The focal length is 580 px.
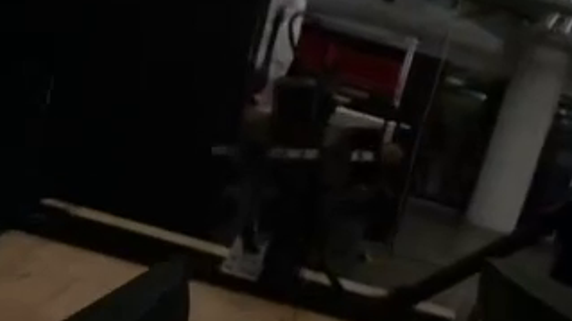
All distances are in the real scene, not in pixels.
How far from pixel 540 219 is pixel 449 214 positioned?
447.2 cm

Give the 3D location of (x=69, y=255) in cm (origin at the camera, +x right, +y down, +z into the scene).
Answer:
(-26.1, 11.5, 69.2)

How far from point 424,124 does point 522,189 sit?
1021mm

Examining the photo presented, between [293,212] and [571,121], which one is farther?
[571,121]

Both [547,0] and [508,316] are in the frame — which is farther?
[547,0]

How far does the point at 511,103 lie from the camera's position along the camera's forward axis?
16.569ft

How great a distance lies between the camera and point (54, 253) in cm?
68.7

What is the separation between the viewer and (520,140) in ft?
16.508

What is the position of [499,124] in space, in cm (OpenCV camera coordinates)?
(185.5, -30.9, 505.4)

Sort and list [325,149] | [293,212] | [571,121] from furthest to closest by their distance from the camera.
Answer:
[571,121] → [293,212] → [325,149]

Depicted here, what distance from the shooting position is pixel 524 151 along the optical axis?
502.5 cm

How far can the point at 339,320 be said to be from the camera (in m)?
0.717

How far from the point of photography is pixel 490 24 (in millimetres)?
5099

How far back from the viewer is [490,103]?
505.0 cm

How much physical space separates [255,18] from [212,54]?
139 millimetres

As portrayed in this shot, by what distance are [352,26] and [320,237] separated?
183.99 inches

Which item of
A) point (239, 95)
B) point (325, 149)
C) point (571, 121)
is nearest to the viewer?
point (325, 149)

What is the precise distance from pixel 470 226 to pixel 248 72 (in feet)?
13.324

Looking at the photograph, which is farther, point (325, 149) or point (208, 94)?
point (208, 94)

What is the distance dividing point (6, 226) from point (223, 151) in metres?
0.328

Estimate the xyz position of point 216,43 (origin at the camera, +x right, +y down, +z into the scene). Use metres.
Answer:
(-0.175, -0.290, 1.468)

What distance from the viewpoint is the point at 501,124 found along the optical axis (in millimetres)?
5054

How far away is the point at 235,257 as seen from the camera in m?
0.837
